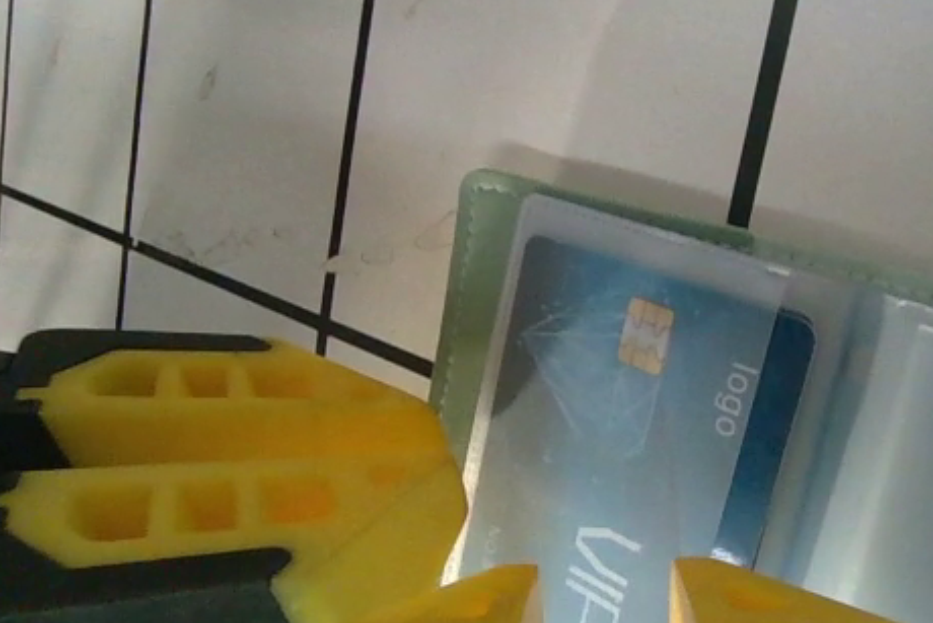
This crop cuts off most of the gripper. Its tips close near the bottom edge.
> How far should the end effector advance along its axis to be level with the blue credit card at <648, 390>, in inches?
1.7 inches
